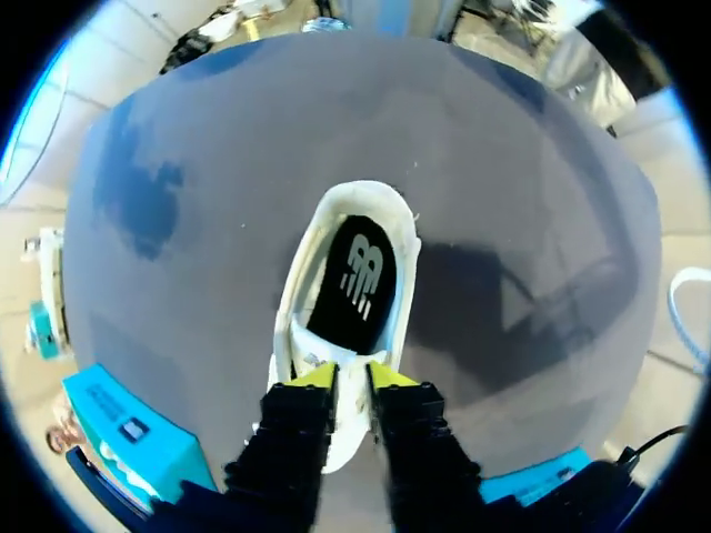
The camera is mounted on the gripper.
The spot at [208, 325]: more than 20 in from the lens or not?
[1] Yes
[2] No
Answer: [2] No
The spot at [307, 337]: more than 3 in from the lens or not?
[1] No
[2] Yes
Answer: [2] Yes
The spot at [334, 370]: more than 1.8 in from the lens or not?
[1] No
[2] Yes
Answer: [2] Yes
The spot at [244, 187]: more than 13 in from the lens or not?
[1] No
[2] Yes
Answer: [1] No
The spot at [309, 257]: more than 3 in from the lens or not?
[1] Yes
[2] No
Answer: [1] Yes
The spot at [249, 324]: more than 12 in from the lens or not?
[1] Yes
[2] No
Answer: [2] No
